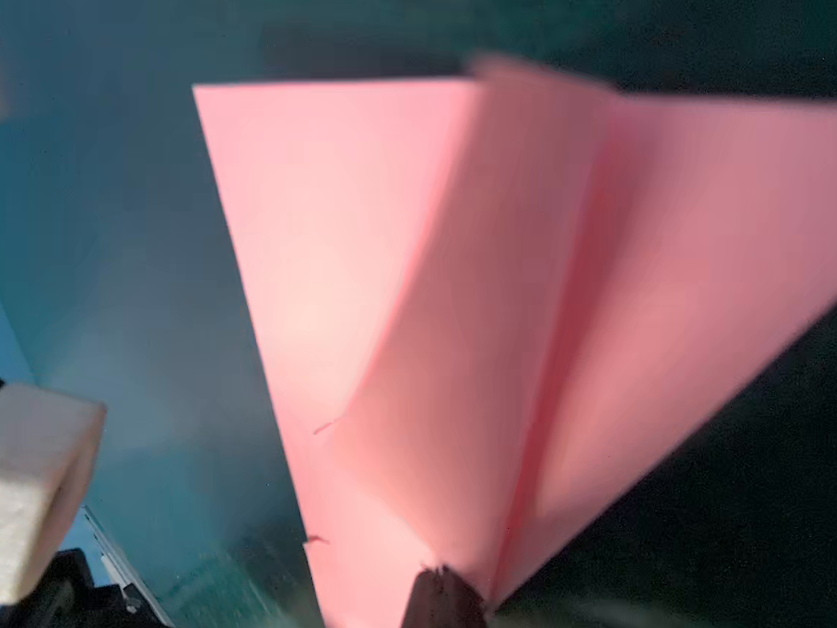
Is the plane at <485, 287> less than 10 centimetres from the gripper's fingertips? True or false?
True.
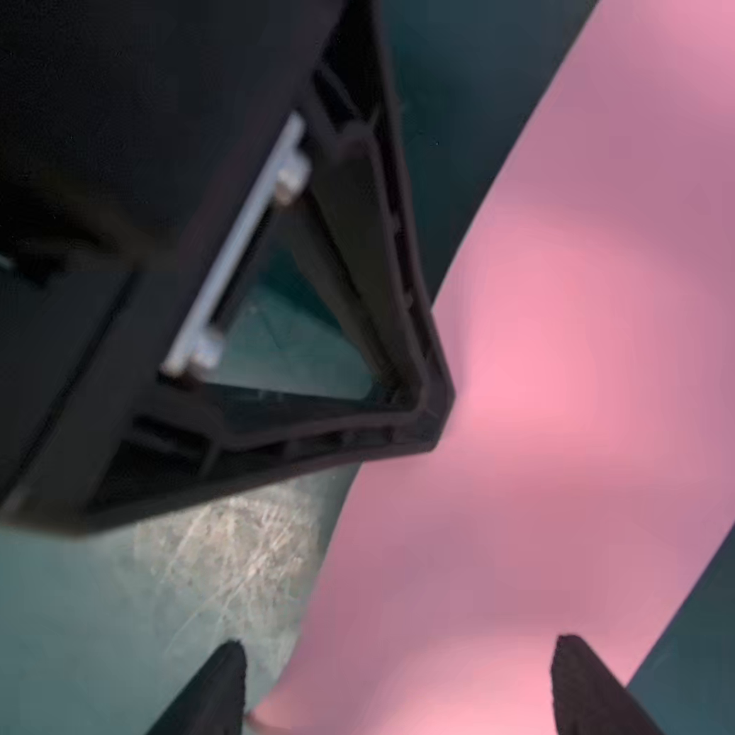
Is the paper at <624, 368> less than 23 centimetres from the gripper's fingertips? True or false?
True.
